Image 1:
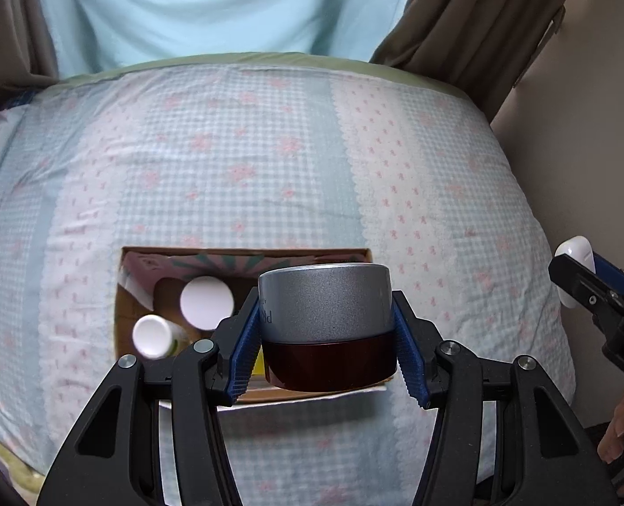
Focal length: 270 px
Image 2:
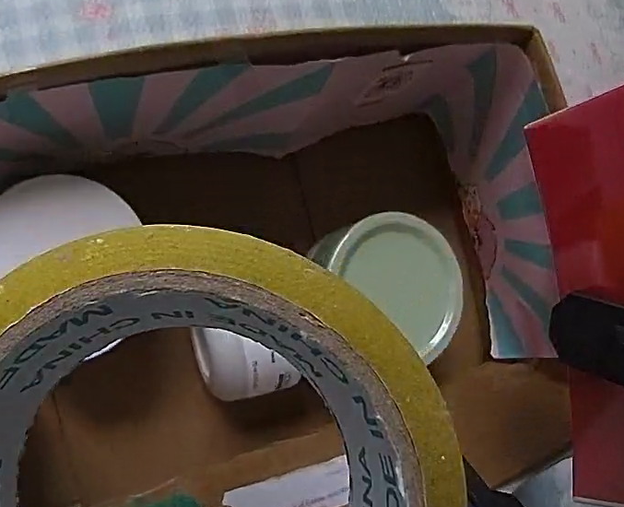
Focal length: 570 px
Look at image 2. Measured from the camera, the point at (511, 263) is 27.3 cm away.
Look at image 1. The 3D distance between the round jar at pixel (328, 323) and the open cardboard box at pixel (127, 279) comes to 30.9 cm.
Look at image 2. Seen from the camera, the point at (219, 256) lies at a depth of 8.6 cm.
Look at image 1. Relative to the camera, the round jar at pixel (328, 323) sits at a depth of 8.2 cm.
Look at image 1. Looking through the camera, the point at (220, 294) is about 32.9 cm away.
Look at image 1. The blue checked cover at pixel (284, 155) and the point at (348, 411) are 44.4 cm apart.
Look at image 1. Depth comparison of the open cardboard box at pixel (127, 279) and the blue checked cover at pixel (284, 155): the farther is the blue checked cover.
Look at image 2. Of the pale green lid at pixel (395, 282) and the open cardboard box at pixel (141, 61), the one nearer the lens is the open cardboard box.
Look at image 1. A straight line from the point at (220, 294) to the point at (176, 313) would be 9.4 cm long.
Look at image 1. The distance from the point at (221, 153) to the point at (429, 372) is 48.8 cm.
